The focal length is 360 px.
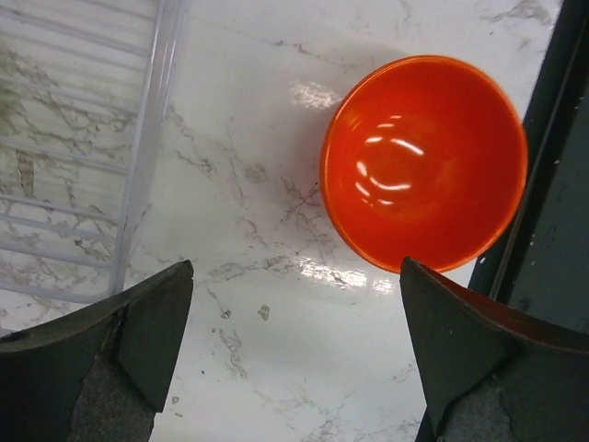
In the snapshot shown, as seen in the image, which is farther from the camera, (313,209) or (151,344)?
(313,209)

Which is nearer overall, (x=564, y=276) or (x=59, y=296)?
(x=59, y=296)

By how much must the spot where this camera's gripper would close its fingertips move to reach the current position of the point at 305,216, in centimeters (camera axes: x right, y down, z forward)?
(0.5, -2.2, 8.8)

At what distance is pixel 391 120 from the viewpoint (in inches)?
8.35

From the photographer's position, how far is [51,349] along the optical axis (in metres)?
0.07

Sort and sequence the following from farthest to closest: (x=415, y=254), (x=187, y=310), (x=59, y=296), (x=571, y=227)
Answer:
(x=571, y=227)
(x=59, y=296)
(x=415, y=254)
(x=187, y=310)

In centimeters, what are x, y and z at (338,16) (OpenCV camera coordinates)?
(2.4, -12.7, 22.1)

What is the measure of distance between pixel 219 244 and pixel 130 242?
0.181 ft

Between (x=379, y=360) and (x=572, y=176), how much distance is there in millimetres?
193

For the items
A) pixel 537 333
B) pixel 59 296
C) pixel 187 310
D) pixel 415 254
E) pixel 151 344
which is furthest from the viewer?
pixel 59 296

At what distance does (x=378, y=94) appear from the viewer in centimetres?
19.2

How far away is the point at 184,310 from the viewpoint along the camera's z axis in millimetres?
139

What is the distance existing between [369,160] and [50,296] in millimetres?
216

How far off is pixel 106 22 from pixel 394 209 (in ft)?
0.66

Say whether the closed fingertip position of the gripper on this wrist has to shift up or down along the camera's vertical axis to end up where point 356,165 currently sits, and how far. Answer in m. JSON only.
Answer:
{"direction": "up", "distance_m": 0.053}

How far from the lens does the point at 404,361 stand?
26.4 centimetres

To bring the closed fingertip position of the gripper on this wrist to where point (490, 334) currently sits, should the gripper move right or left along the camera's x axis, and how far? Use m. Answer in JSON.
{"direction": "right", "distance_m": 0.043}

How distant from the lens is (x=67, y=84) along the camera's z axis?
207mm

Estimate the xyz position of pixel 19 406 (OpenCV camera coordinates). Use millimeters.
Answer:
(-47, 31, 60)

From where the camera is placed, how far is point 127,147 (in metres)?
0.22

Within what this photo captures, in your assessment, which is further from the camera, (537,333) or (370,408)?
(370,408)

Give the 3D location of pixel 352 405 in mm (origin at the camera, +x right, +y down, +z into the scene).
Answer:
(39, 135, 264)

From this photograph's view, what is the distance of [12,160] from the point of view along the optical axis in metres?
0.21

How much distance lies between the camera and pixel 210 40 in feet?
0.70

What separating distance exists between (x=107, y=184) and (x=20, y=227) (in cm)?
5.8

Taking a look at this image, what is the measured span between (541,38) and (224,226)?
0.811ft

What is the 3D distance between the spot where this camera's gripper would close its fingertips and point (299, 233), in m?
0.09
